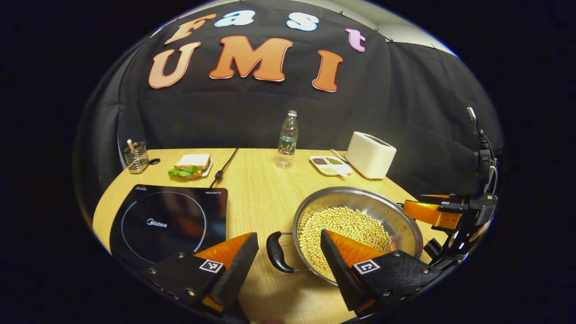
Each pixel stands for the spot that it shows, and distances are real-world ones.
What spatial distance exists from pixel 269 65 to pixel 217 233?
2.582 ft

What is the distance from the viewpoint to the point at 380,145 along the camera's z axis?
0.462 metres

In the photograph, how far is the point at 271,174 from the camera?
0.491 metres

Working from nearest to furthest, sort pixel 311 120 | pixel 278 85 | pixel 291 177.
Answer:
pixel 291 177
pixel 278 85
pixel 311 120

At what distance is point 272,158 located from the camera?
62.5 cm

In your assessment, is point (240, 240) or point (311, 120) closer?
point (240, 240)

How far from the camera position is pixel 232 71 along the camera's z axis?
1.777 ft

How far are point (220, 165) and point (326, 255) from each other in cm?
50.8

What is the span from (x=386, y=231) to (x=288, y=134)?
45.9 cm

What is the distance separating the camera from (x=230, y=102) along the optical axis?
25.02 inches

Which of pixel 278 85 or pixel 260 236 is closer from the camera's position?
pixel 260 236

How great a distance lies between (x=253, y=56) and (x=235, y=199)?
739 millimetres

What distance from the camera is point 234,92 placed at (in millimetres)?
613

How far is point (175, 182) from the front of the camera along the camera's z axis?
14.46 inches

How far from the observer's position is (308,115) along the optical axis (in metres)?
0.756

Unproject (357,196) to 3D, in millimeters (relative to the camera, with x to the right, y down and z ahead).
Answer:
(175, 95, 328)

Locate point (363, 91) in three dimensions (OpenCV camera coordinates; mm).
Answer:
(475, -519, 706)

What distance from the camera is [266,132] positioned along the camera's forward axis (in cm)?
76.8

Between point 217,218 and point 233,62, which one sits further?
point 233,62

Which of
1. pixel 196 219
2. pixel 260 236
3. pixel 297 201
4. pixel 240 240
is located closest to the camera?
pixel 240 240

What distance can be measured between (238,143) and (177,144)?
38.9 cm

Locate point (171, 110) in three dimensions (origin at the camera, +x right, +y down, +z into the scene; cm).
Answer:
(-64.1, -33.3, 54.3)

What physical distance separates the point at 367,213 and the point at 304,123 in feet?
2.054
